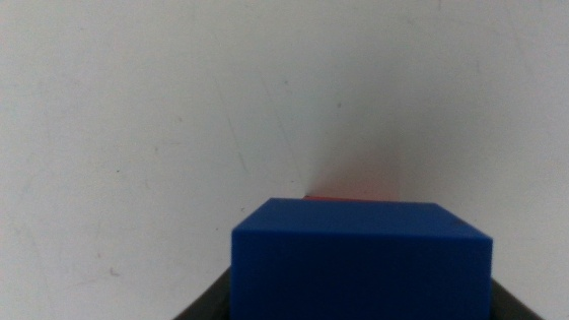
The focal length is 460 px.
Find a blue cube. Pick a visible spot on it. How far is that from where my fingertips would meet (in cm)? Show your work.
Where the fingertips would meet: at (346, 309), depth: about 11.9 cm
Blue cube: at (361, 290), depth: about 9.0 cm
Ahead = object depth - fingertip depth = 9.0 - 11.9 = -2.9 cm
Right of the fingertips: about 0.1 cm
Down from the fingertips: about -1.2 cm
Distance = sqrt(ahead^2 + right^2 + down^2) = sqrt((-2.9)^2 + 0.1^2 + (-1.2)^2) = 3.1 cm
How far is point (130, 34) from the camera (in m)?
0.226
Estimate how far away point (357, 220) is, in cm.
11.0
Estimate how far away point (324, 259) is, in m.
0.089
